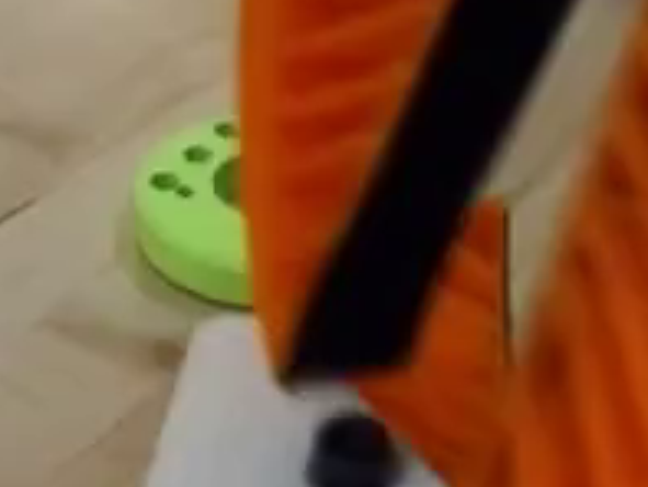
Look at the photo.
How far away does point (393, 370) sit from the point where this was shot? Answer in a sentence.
I'd estimate 11.5 cm.
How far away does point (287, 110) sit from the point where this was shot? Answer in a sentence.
I'd estimate 11.0 cm.
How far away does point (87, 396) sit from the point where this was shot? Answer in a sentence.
I'd estimate 36.5 cm.
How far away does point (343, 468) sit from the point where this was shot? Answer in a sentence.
I'd estimate 10.4 cm.
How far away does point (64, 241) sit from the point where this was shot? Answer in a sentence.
I'd estimate 41.7 cm.
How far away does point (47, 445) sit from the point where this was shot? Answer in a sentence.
I'd estimate 35.0 cm.
